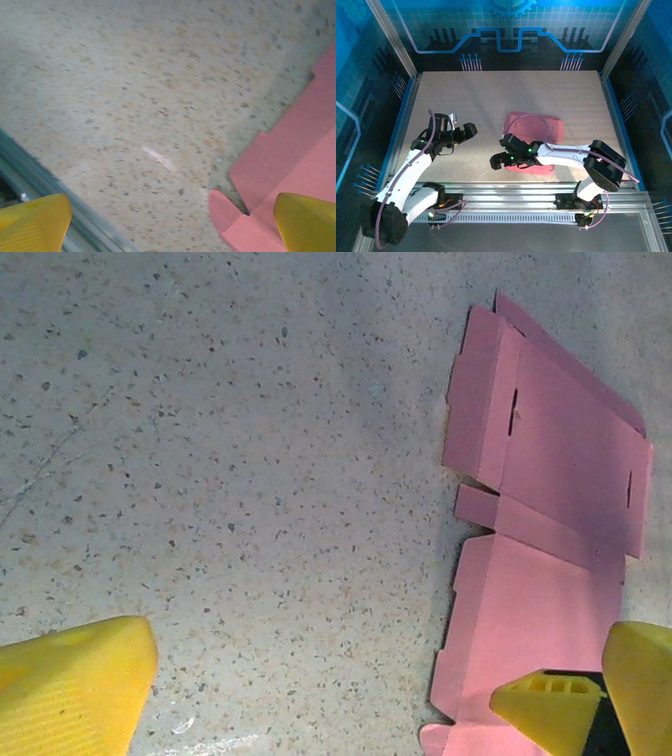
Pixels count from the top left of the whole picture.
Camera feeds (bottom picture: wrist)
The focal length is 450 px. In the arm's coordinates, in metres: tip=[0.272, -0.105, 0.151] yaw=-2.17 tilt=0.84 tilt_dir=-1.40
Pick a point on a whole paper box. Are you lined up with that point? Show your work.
Whole paper box: at (556, 501)
Going straight down, the gripper lands at: (185, 570)
Error right in the image ≈ 0.298 m
Error up in the image ≈ 0.035 m
Image right, in the arm's axes = (cos(yaw), sin(yaw)) = (cos(-2.17), sin(-2.17)) = (-0.564, -0.826)
Image up, in the arm's axes = (-sin(yaw), cos(yaw)) = (0.826, -0.564)
Move = error right · image right + error up · image up = 0.298 · (-0.564, -0.826) + 0.035 · (0.826, -0.564) = (-0.139, -0.266) m
Target = tip + move = (0.272, -0.105) + (-0.139, -0.266) = (0.133, -0.371) m
Distance to move = √((-0.139)² + (-0.266)²) = 0.300 m
Lined up (within 0.02 m)? 0.300 ≥ 0.02, so no
